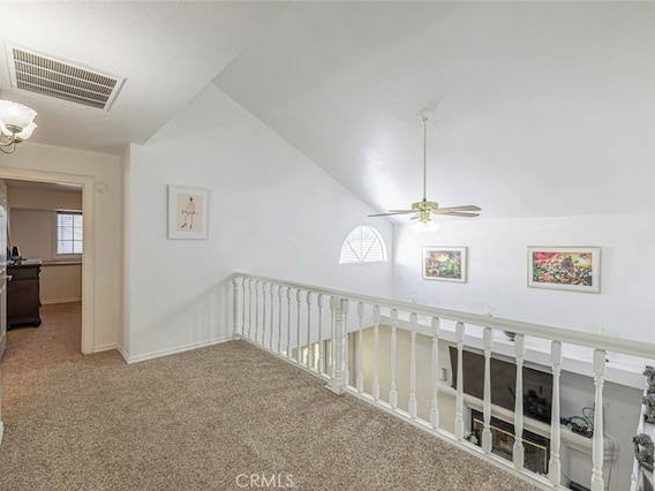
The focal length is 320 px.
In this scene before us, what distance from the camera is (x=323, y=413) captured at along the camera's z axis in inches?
97.4

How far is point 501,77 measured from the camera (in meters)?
3.07

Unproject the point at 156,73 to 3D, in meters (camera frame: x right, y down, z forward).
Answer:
(-1.10, -1.11, 2.06)

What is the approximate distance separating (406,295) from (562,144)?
416cm

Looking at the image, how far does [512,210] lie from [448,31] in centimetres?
335

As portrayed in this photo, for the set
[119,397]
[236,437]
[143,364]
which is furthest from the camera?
[143,364]

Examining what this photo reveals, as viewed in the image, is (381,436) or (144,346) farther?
(144,346)

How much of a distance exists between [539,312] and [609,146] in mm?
2770

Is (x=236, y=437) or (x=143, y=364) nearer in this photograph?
(x=236, y=437)

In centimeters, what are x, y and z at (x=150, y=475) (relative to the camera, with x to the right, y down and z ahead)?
(-101, 131, 182)

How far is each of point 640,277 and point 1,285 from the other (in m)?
7.59

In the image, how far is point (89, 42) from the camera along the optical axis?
175 centimetres

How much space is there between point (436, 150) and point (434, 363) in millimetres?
3032

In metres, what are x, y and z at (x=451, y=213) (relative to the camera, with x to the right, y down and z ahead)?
(1.33, -0.34, 3.49)

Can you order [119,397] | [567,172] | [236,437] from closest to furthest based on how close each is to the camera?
[236,437], [119,397], [567,172]

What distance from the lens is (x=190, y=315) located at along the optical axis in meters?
3.91

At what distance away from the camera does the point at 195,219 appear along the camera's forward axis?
3.94 metres

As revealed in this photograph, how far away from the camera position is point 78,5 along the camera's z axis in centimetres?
149

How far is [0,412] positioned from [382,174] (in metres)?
4.98

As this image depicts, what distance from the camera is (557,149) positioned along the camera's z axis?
371 centimetres

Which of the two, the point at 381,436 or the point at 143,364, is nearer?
the point at 381,436

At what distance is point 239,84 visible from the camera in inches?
160

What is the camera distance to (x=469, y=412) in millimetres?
5861
